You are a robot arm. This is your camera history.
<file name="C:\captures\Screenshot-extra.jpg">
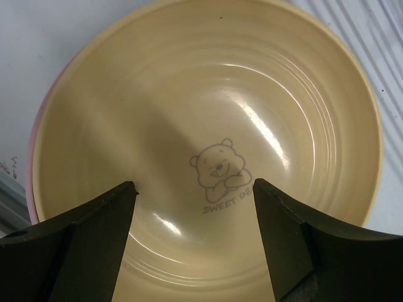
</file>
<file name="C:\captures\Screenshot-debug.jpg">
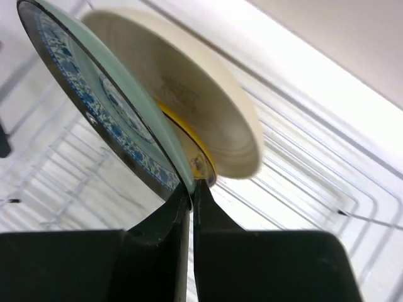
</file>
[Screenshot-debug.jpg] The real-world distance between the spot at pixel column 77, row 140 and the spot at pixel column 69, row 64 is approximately 19 cm.
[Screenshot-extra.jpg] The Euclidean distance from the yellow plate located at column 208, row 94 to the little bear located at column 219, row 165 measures 5 cm.
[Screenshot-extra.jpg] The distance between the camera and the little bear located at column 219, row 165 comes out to 17 cm.
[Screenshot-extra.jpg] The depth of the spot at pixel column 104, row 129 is 14 cm.
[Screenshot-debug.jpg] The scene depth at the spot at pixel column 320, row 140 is 35 cm.
